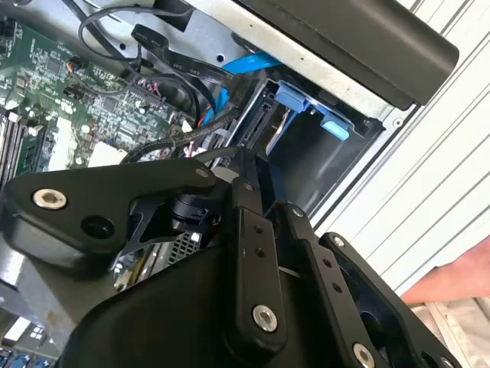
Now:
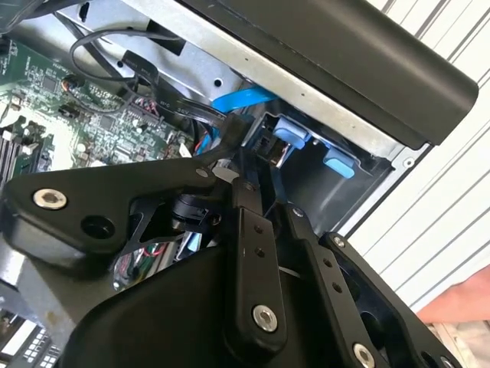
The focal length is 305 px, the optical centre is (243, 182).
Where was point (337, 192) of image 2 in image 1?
[333, 159]
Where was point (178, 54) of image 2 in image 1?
[182, 30]
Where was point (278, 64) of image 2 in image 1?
[279, 31]
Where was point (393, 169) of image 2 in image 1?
[384, 129]
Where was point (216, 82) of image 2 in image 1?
[218, 57]
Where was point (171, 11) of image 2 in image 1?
out of view
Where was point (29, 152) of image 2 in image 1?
[35, 134]
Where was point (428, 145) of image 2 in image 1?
[415, 105]
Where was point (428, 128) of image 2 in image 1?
[415, 90]
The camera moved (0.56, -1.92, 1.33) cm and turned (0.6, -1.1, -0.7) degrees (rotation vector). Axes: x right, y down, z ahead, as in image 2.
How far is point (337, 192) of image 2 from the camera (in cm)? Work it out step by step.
Same point in image 1: (333, 159)
Lens distortion: small
Without the rotation = (333, 159) rotated by (-0.6, 1.1, 0.7) degrees = (340, 163)
Parallax in y = 163 - 192 = -29 px
Pixels from centre = 163 - 182 = -19 px
Depth = (focal length * move down - pixels from centre * move ahead) / parallax = (305 * (-1.92) - (-19) * 1.33) / (-29) = (-585.6 - (-25.27)) / (-29) = -560.33 / (-29) = 19.3 cm
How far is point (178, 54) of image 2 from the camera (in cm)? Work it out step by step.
Same point in image 1: (182, 30)
Lens distortion: small
Without the rotation = (182, 30) rotated by (-0.6, 1.1, 0.7) degrees = (190, 34)
Parallax in y = 34 - 54 = -20 px
Pixels from centre = 34 - 182 = -148 px
Depth = (focal length * move down - pixels from centre * move ahead) / parallax = (305 * (-1.92) - (-148) * 1.33) / (-20) = (-585.6 - (-196.84)) / (-20) = -388.76 / (-20) = 19.4 cm
